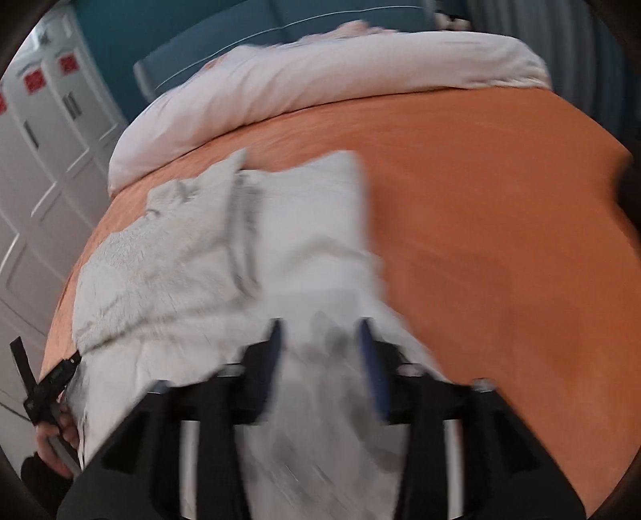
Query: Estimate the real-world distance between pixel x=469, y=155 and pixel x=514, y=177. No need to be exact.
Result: About 7 centimeters
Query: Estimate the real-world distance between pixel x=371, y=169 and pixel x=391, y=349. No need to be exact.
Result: About 26 centimeters
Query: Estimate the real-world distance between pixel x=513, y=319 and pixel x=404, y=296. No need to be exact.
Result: About 10 centimeters
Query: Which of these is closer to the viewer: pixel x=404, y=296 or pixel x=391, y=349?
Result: Pixel x=391, y=349
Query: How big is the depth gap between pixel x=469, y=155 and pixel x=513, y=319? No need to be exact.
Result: About 12 centimeters
